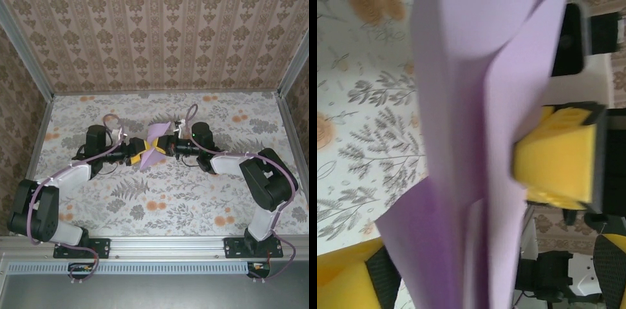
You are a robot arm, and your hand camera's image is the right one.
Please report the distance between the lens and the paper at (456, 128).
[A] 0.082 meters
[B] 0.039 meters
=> [A] 0.082 meters
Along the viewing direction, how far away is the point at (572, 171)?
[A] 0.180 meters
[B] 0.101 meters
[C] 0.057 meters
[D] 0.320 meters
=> [B] 0.101 meters
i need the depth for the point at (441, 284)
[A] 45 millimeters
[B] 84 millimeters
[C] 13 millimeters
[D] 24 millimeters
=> [B] 84 millimeters
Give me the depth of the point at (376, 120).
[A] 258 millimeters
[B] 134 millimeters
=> [A] 258 millimeters
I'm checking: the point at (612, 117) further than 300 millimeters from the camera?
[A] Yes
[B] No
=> [B] No
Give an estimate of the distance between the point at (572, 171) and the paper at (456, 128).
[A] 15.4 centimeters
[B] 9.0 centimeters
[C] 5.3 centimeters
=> [C] 5.3 centimeters
